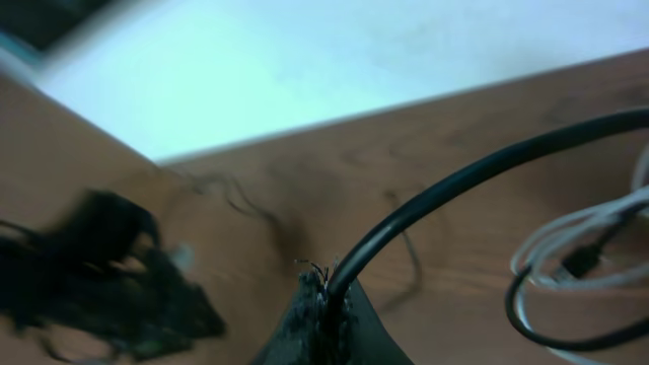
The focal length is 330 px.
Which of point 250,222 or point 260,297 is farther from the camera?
point 250,222

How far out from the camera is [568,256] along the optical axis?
1.252ft

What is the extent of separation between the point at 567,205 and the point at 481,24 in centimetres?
27.7

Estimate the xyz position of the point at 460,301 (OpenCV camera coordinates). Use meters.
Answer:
(0.177, 0.154, 0.415)

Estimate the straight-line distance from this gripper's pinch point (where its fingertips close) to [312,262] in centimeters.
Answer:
47.5

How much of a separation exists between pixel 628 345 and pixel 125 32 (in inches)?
33.51

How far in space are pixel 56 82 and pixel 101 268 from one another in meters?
0.70

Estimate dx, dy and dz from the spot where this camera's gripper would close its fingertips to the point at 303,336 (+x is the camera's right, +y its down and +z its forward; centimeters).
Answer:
(-0.3, -0.4, -3.0)

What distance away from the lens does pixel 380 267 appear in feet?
1.62

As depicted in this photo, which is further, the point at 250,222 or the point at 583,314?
the point at 250,222

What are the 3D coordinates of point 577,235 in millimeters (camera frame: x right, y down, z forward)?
(305, 66, 387)

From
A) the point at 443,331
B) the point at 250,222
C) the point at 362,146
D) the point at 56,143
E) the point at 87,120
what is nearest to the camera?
the point at 443,331

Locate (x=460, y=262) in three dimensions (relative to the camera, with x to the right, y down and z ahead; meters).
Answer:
(0.187, 0.109, 0.439)

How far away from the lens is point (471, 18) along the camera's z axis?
470 millimetres

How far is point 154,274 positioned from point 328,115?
46.4 centimetres

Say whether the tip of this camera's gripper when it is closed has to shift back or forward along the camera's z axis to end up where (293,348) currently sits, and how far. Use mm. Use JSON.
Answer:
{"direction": "back", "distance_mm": 35}

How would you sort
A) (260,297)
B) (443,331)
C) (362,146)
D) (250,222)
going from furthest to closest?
(250,222)
(362,146)
(260,297)
(443,331)

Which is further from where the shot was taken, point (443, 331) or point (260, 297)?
point (260, 297)

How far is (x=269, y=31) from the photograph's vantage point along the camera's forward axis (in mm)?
551

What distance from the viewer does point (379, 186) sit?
22.37 inches

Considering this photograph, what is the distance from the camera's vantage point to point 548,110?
484mm

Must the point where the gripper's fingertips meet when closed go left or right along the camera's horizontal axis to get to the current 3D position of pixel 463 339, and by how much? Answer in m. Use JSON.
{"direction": "right", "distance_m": 0.172}

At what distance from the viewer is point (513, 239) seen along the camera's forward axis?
0.42 meters

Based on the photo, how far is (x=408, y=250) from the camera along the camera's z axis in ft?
1.59

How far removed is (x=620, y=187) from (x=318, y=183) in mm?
443

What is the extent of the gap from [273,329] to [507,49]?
0.57 m

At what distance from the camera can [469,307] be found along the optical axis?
1.335 ft
